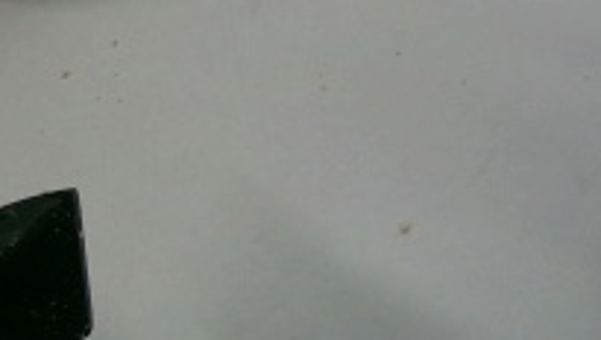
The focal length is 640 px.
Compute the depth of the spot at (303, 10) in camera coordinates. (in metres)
0.166 metres
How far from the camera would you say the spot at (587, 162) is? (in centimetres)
12.2 centimetres
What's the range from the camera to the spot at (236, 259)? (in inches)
5.1 inches
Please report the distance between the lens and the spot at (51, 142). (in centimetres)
16.2 centimetres
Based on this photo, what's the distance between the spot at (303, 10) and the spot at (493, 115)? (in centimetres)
6.0 centimetres
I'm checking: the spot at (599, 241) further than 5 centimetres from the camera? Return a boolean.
True
